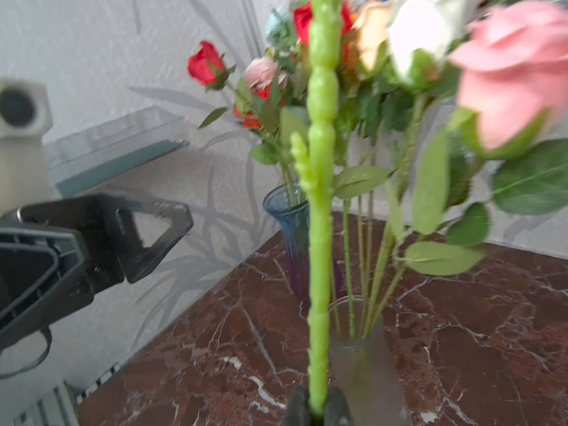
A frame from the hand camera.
Q: which one is more distant the surface at (448, 332) or the surface at (14, 126)
A: That would be the surface at (448, 332).
Q: Let me check the distance from the surface at (448, 332) to the surface at (239, 349). Report lengths in cm.
A: The distance is about 37.9 cm.
Q: I'd like the distance from the camera to the surface at (239, 349). Report lengths in cm.
A: The surface at (239, 349) sits about 61.7 cm away.
